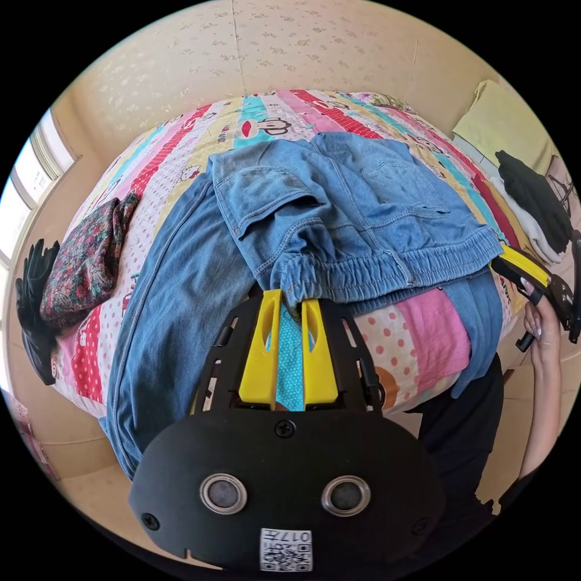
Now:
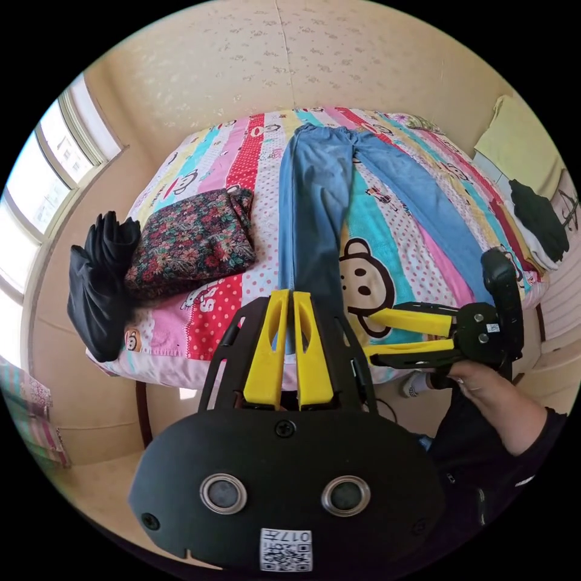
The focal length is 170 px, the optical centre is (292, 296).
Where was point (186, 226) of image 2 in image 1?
[75, 250]
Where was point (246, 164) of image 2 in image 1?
[156, 162]
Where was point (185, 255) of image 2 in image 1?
[64, 287]
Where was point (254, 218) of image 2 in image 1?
[129, 229]
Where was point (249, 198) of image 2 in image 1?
[130, 205]
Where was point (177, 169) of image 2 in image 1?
[111, 177]
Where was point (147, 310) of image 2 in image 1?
[60, 339]
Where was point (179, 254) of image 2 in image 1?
[61, 286]
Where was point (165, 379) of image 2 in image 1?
[79, 406]
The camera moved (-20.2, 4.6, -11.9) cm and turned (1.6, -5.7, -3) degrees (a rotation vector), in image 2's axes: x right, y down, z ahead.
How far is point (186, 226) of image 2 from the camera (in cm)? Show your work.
Match in image 1: (75, 250)
Lens distortion: too large to triangulate
Depth by eye ~ 33.5 cm
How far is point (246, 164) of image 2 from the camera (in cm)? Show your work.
Match in image 1: (156, 162)
Lens distortion: too large to triangulate
Depth by eye ~ 49.4 cm
